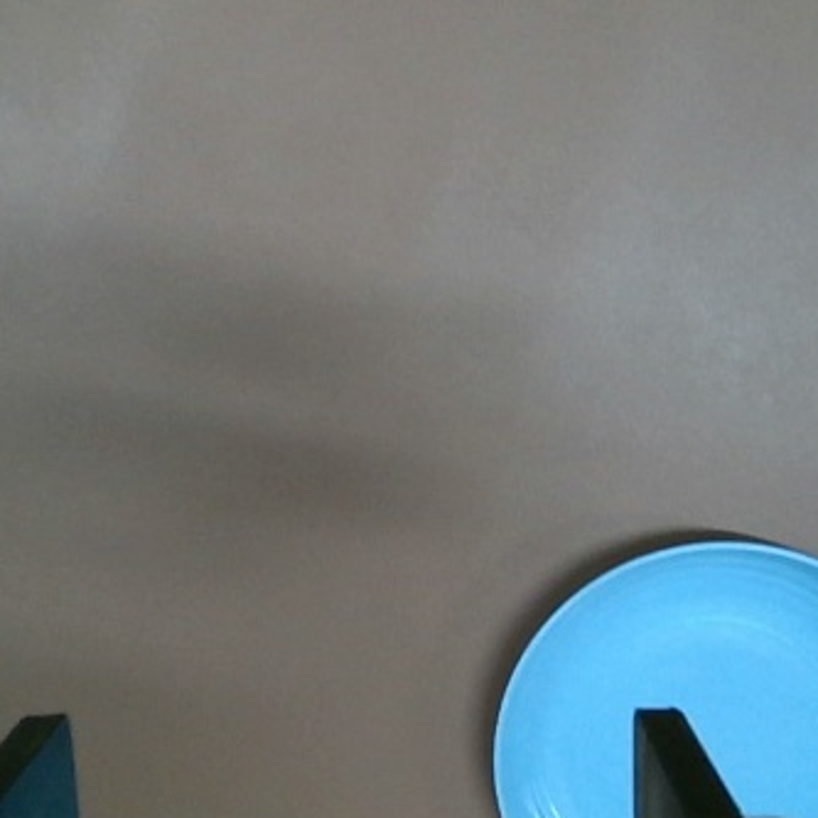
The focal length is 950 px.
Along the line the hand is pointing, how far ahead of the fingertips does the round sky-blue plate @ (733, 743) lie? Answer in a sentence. The along-axis distance from the fingertips to the round sky-blue plate @ (733, 743) works out to 246 mm.
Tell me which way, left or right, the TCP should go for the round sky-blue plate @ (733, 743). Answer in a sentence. Aligning the TCP with the round sky-blue plate @ (733, 743) requires a shift to the right.
